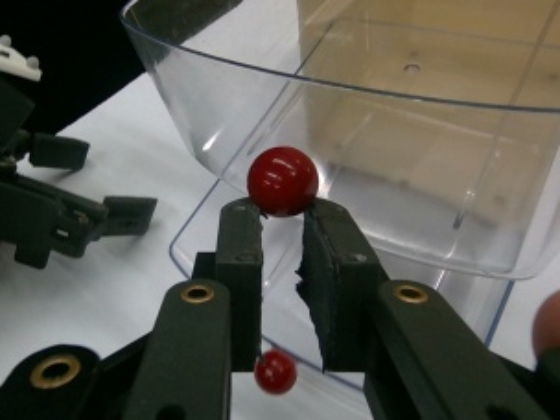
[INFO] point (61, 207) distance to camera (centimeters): 18.9
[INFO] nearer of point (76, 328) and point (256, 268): point (256, 268)
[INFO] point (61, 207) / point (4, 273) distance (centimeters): 10.4
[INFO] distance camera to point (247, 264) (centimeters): 7.6
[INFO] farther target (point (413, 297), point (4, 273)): point (4, 273)
